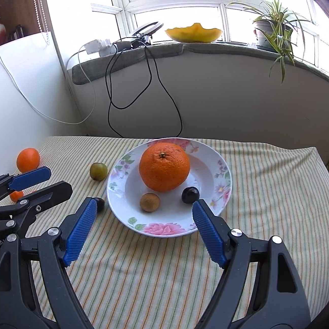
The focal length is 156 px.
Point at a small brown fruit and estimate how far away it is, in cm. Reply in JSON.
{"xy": [149, 202], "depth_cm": 19.6}
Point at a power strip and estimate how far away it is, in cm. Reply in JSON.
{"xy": [102, 47], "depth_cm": 41.9}
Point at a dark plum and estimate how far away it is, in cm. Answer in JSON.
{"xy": [190, 195], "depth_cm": 19.2}
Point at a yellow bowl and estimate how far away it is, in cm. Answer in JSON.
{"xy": [193, 33], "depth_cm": 30.5}
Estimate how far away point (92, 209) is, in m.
0.10
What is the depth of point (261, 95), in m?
0.33
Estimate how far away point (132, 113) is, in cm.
53.6
